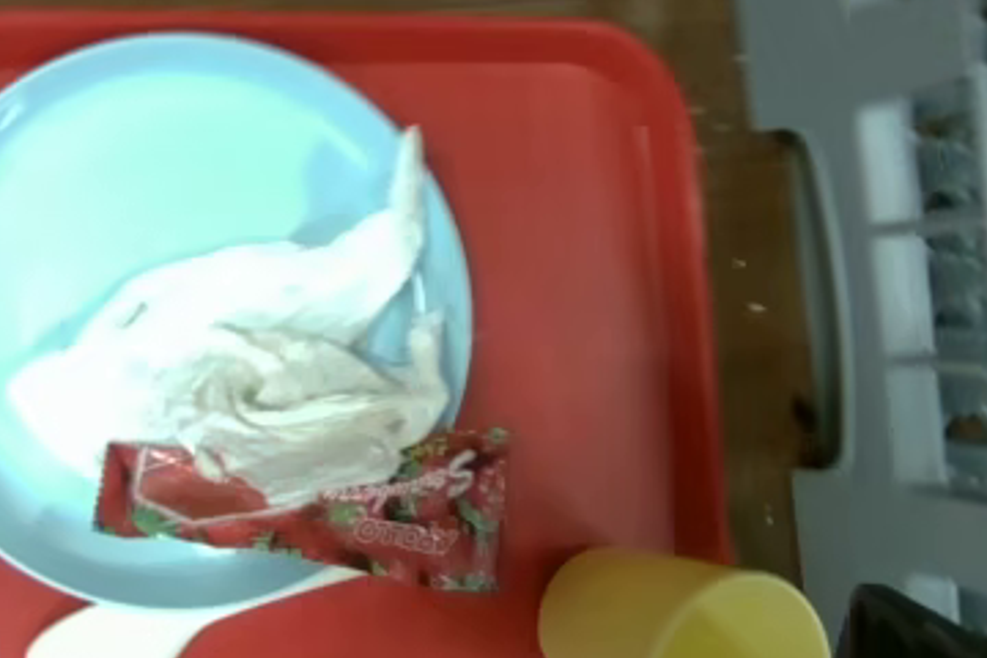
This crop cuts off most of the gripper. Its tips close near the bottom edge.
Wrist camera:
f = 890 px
lateral and vertical gripper move to the white spoon	9.7 centimeters to the left and 15.1 centimeters down.
